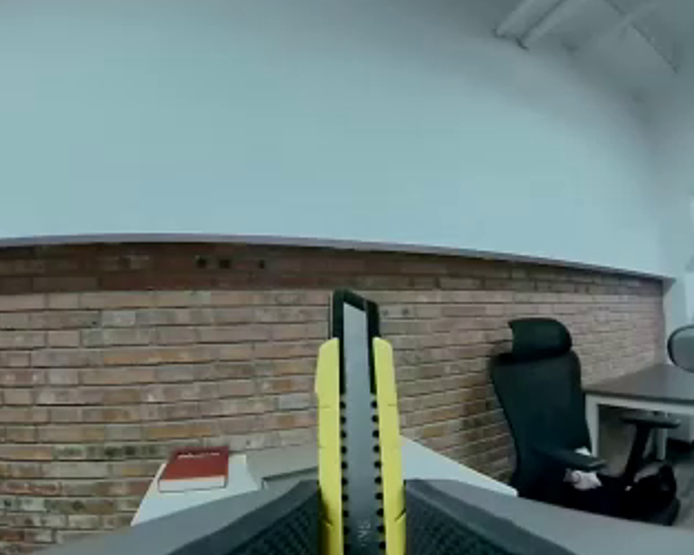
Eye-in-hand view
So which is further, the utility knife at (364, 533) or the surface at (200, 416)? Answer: surface at (200, 416)
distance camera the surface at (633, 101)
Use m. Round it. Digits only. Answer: 2.36
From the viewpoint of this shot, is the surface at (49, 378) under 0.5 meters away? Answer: no
